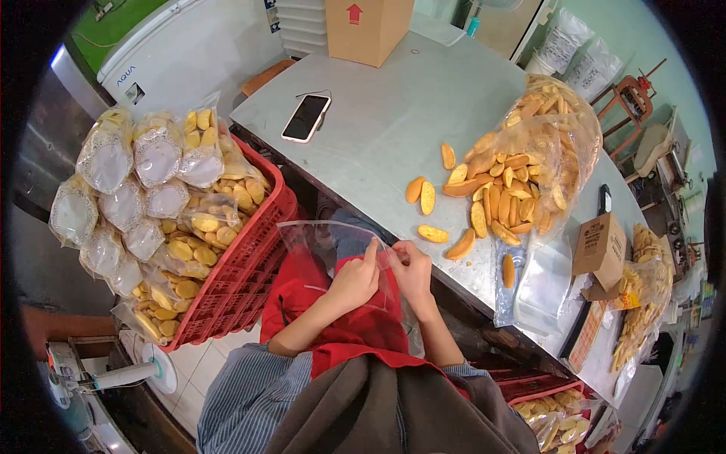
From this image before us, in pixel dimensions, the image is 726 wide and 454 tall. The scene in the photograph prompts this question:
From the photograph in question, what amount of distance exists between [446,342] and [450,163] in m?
0.423

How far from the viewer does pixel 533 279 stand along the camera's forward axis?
0.494m

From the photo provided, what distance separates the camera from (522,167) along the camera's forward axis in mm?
539

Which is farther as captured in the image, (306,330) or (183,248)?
(183,248)

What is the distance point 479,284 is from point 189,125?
0.764 meters

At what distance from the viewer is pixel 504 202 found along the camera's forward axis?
51.3 centimetres

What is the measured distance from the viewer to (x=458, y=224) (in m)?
0.521

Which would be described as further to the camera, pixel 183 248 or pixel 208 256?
pixel 208 256

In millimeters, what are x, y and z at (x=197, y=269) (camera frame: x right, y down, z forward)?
(-381, 87, 412)

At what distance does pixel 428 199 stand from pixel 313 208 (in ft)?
1.965

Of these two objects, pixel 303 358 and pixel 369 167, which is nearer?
pixel 303 358

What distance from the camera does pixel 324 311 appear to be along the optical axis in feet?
1.088

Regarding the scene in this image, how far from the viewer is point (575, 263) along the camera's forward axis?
510mm

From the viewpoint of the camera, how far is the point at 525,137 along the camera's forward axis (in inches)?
20.32

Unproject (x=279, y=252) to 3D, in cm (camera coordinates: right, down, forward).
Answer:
(-29.4, 7.1, 73.5)

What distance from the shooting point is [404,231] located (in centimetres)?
50.9

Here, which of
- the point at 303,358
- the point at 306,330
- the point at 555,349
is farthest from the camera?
the point at 555,349

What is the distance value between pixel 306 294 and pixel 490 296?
443 millimetres

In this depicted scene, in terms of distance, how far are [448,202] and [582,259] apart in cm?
50.3

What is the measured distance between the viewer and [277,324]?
482 millimetres

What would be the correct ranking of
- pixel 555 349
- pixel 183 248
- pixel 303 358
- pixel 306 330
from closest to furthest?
pixel 303 358, pixel 306 330, pixel 183 248, pixel 555 349

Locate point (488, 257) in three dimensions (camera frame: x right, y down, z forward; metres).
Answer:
(0.292, 0.064, 0.511)

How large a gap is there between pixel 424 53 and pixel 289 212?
0.776 m
